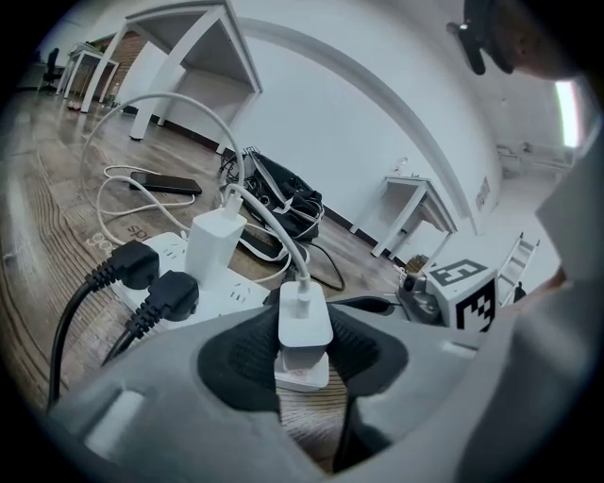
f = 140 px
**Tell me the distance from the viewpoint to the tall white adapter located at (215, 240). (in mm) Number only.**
93

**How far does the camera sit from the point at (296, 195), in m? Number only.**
0.388

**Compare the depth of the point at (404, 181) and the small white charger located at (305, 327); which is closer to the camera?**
small white charger located at (305, 327)

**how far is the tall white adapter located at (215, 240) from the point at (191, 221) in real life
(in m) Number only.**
0.190

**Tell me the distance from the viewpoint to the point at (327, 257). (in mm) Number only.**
467

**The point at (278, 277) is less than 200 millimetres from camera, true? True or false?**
False

